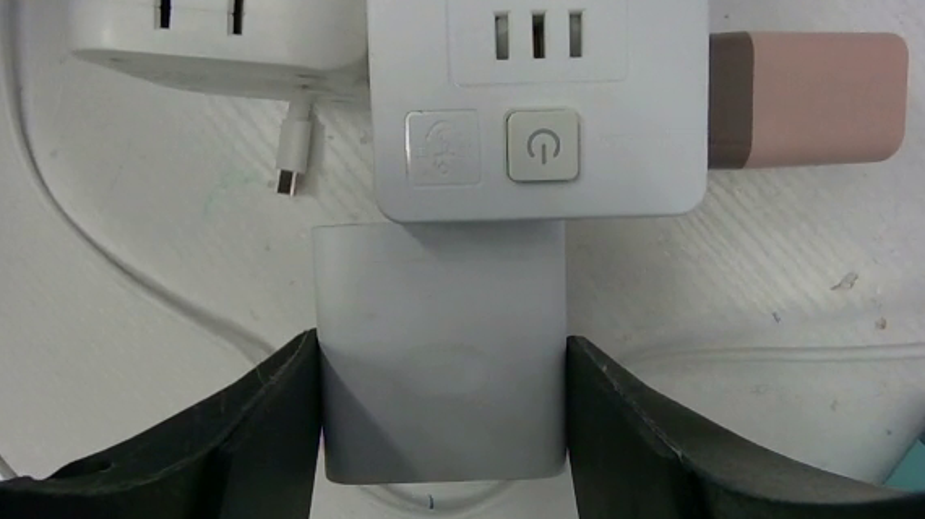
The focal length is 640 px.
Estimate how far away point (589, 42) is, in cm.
10.7
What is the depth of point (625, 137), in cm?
11.0
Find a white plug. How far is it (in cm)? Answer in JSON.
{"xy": [537, 5], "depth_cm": 10.6}
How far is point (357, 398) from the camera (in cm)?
13.6
